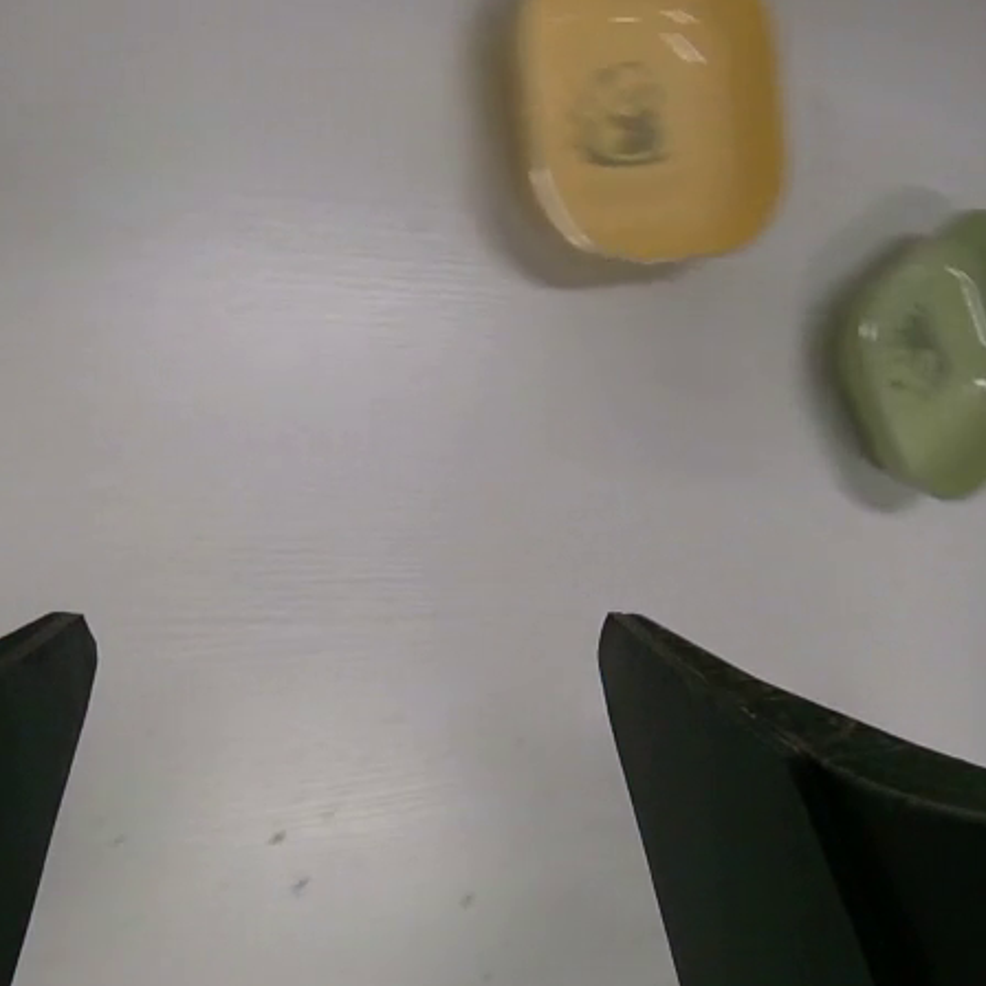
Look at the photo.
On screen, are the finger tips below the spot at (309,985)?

No.

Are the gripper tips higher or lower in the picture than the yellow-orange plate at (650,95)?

In the picture, the gripper tips appear lower than the yellow-orange plate at (650,95).

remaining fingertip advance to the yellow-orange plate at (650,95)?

Roughly 13.8 in ahead of the tips.

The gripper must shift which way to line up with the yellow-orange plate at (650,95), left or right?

I'm going with right.

